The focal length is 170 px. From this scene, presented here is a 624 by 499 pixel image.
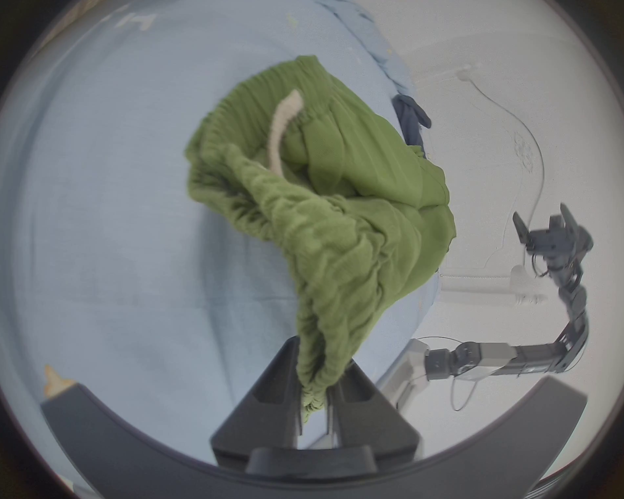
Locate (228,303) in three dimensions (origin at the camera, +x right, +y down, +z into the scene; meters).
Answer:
(-0.046, 0.030, 0.087)

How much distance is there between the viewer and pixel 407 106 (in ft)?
1.192

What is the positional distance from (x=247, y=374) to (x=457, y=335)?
30.06 inches

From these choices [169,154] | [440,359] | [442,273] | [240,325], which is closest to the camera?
[169,154]

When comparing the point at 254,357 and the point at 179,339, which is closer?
the point at 179,339

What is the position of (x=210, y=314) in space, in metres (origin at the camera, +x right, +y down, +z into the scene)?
(-0.054, 0.035, 0.079)

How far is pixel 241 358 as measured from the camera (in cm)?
8.9

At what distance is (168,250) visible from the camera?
6.6 centimetres

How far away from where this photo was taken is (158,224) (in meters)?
0.063

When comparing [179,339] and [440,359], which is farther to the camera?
[440,359]

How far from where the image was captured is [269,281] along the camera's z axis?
0.349 ft

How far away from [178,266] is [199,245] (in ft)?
0.050

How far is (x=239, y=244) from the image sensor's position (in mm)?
93

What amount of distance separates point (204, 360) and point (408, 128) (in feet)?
1.954

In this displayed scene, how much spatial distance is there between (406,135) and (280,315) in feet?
1.741

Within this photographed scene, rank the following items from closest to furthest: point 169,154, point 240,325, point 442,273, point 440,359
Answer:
point 169,154 < point 240,325 < point 440,359 < point 442,273

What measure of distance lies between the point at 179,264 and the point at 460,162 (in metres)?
1.116

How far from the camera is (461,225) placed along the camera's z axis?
672mm

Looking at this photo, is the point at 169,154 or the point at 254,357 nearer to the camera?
the point at 169,154

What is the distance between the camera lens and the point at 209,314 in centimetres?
7.9

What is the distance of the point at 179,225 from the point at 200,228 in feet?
0.035

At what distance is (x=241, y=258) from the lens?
9.3cm

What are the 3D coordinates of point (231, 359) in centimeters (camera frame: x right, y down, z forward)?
(-4.8, 6.6, 8.5)
